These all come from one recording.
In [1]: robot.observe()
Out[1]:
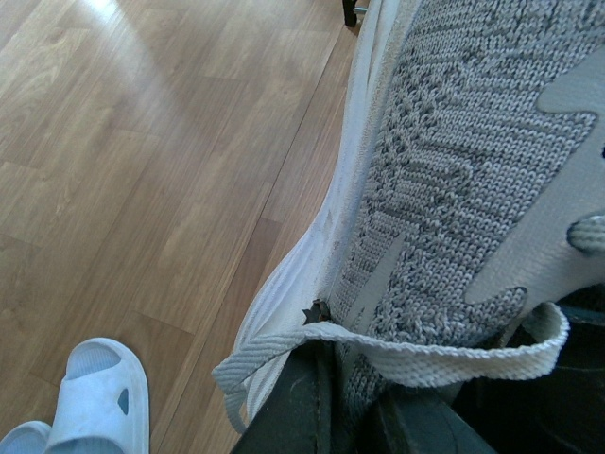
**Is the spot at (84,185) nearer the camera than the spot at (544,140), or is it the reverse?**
spot at (544,140)

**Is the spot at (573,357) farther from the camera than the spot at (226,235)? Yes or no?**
No.

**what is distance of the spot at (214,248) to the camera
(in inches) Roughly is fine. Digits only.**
22

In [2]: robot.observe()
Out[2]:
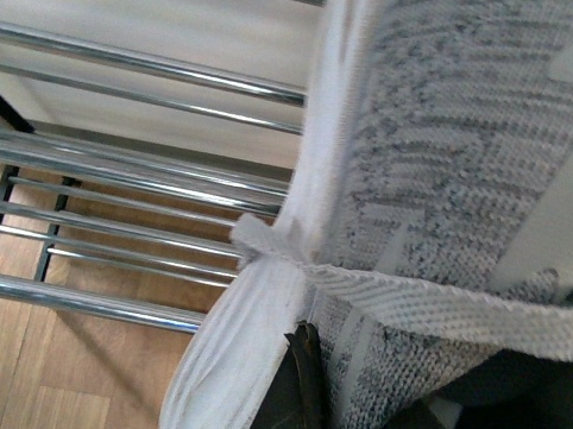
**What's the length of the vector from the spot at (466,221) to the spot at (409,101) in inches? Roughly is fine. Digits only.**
1

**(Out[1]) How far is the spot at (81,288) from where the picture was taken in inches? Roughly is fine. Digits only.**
23

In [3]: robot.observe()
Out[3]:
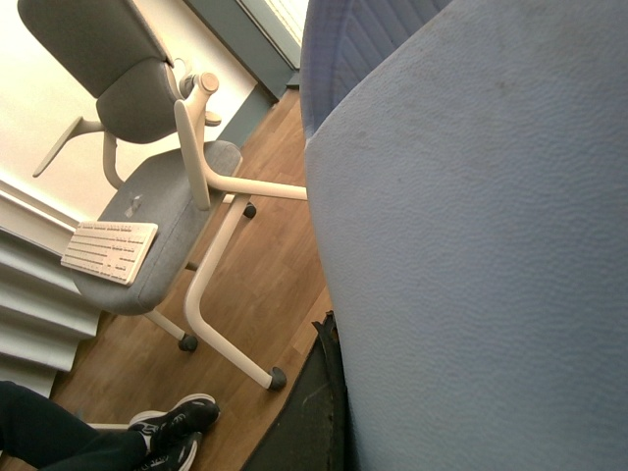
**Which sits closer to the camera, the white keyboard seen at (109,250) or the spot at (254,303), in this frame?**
white keyboard seen at (109,250)

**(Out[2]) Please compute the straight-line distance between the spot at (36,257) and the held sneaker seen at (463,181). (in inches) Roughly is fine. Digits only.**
25

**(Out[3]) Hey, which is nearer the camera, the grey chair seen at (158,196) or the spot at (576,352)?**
spot at (576,352)

